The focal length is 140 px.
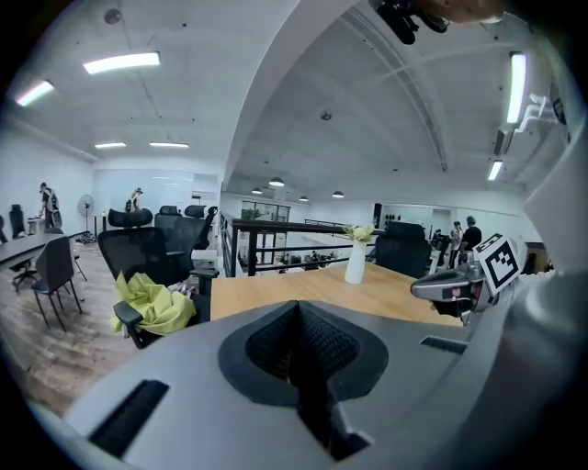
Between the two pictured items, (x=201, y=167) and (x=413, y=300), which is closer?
(x=413, y=300)

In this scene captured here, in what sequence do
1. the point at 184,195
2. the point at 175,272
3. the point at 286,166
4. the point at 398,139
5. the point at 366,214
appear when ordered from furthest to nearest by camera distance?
the point at 366,214 → the point at 286,166 → the point at 184,195 → the point at 398,139 → the point at 175,272

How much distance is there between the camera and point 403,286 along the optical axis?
65.9 centimetres

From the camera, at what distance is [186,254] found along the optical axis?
3.967ft

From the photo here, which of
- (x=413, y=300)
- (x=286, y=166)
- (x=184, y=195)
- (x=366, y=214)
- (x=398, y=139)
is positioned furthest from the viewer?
(x=366, y=214)

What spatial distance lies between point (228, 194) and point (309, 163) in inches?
158.20

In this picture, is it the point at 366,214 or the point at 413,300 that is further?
the point at 366,214

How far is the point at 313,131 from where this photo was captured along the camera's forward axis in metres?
3.070

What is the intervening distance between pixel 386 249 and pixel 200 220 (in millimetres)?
1951

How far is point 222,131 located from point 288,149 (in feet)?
6.886

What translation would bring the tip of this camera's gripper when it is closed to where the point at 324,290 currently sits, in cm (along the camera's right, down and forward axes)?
(13.0, 21.2, 49.8)

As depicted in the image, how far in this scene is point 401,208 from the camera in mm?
5242

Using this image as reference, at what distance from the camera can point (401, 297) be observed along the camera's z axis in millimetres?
540

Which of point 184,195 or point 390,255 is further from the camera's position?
point 184,195

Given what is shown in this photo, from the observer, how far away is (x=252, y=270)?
110.5cm

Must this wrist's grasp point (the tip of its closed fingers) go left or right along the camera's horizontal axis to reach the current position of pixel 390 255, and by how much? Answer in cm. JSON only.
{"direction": "right", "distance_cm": 85.7}

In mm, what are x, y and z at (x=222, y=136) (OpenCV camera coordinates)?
(-2178, -2937, 3396)

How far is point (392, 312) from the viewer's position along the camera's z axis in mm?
435

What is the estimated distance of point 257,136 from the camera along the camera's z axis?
3.440 metres

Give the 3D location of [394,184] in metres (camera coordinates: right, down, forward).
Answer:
(3.845, -1.880, 4.531)

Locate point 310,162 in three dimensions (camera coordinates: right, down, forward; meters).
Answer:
(0.552, -2.644, 4.768)

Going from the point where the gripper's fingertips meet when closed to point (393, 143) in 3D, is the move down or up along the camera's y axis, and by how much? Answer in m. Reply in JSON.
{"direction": "up", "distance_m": 2.322}

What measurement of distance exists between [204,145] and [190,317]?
5.026m

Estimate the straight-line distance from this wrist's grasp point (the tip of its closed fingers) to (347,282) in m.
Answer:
0.701

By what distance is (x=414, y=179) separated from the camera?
377.4 cm

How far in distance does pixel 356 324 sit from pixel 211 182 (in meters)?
5.752

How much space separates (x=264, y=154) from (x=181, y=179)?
2.973 meters
